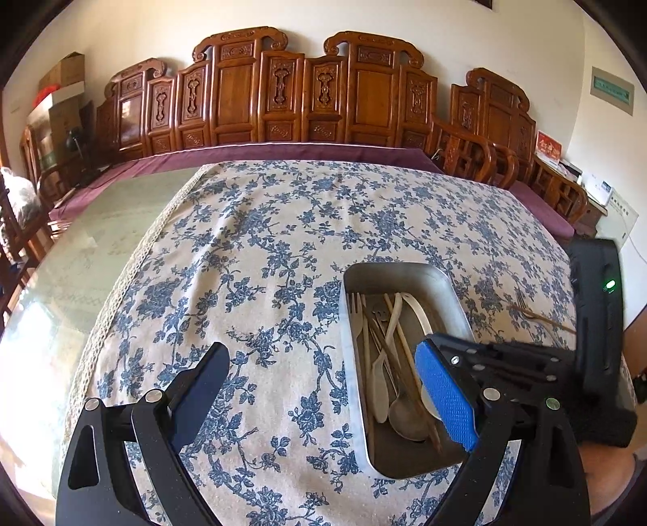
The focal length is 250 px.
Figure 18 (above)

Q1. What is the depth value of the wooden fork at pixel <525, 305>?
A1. 11.7 inches

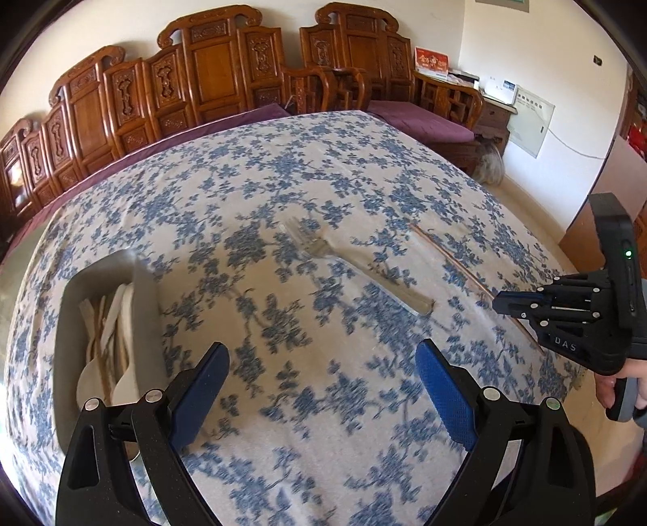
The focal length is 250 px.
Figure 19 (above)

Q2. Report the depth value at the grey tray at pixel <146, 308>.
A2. 7.3 inches

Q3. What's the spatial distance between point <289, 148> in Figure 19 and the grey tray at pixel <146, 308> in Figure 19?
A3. 15.0 inches

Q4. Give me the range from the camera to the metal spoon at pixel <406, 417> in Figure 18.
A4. 7.6 inches

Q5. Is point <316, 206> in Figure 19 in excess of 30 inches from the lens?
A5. No

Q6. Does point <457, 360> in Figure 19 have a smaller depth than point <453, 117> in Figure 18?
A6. Yes

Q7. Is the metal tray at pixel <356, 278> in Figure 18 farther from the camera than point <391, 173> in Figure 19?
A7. No

